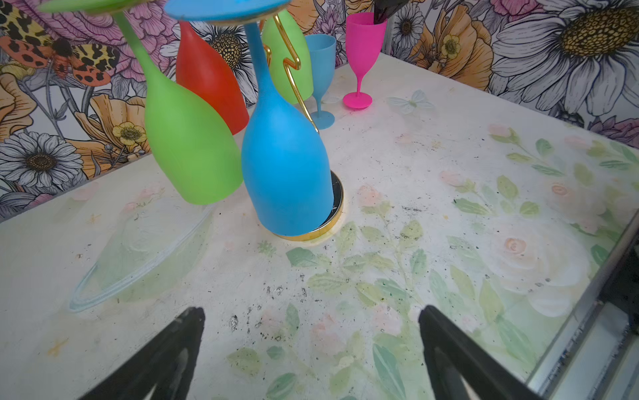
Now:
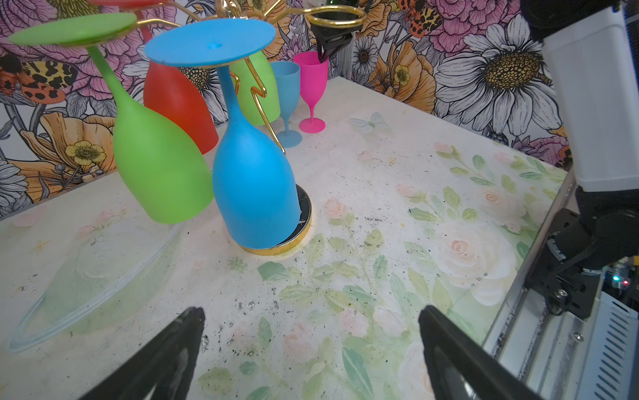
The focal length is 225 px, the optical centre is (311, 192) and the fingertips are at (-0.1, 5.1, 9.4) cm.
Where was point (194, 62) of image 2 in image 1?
[215, 14]
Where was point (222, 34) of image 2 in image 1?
out of view
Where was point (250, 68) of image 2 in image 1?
[283, 38]
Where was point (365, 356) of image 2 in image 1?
[398, 356]
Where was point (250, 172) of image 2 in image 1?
[280, 153]
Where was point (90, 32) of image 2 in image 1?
out of view
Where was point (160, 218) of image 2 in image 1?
[190, 198]
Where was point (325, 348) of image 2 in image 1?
[354, 342]
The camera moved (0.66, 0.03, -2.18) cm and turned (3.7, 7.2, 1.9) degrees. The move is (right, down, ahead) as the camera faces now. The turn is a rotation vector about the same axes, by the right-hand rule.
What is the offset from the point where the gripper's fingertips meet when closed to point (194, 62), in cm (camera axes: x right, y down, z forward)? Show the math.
Same point in image 1: (215, 14)
Lens distortion: small
With the camera's turn undone = (215, 14) rotated by (-3.7, -7.2, -1.9) degrees = (179, 30)
Shift in y = 30 - 62 = -32 px
Pixels from centre = 30 - 192 = -162 px
Depth = (focal length × move down - pixels from centre × move ahead) / shift = (225 × 0.03 - (-162) × (-2.18)) / (-32) = (6.75 - 353.16) / (-32) = -346.41 / (-32) = 10.8 cm
Right of the camera ≈ -5.6 cm
Down from the camera ≈ -5.8 cm
Offset = (right, down, depth) - fingertips = (-5.6, -5.8, 10.8) - (-0.1, 5.1, 9.4) = (-5.5, -10.9, 1.4) cm
Between the fingers? no
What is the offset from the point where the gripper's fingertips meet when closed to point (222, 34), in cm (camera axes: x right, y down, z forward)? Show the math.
Same point in image 1: out of view, so can't triangulate
Depth by eye ≈ 14.0 cm
Right of the camera ≈ -5.5 cm
Down from the camera ≈ -9.2 cm
Offset = (right, down, depth) - fingertips = (-5.5, -9.2, 14.0) - (-0.1, 5.1, 9.4) = (-5.4, -14.3, 4.6) cm
Between the fingers? no
